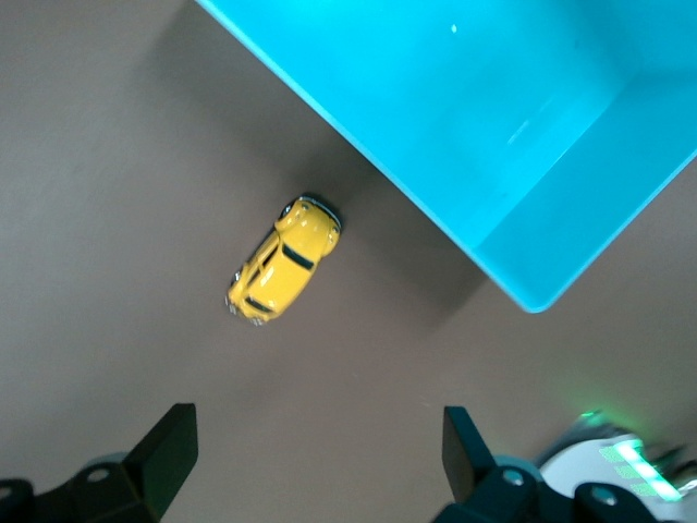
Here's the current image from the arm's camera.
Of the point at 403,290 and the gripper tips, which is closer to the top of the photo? The point at 403,290.
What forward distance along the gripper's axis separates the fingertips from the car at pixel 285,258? 168 millimetres.
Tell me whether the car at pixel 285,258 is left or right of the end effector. Left.
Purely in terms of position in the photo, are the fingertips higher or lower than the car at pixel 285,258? Lower.
